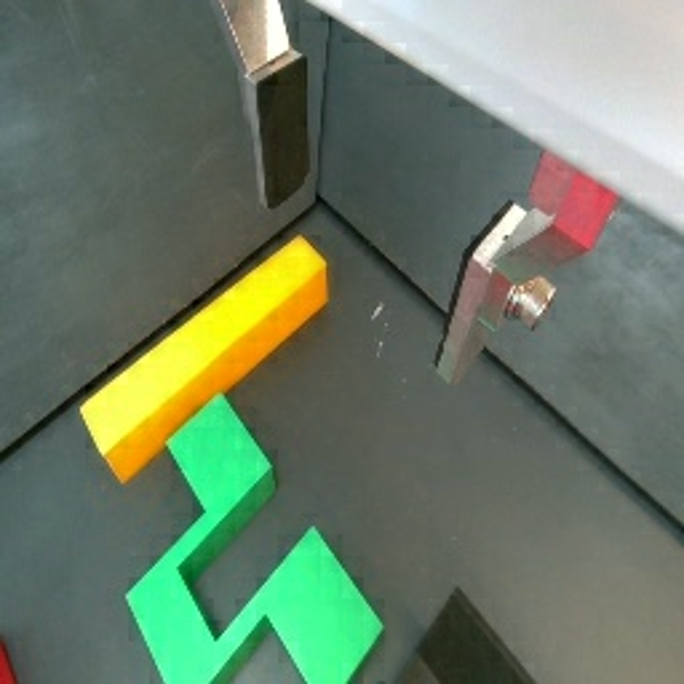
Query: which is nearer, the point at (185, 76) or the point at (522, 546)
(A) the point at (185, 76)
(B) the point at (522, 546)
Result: B
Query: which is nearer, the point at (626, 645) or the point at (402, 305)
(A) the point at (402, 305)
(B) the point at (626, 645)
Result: B
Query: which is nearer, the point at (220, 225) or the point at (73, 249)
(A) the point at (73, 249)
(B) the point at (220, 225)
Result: A
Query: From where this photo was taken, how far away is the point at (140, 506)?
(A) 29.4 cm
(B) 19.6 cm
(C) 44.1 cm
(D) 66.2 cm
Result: A
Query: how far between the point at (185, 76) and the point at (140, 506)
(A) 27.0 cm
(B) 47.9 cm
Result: A
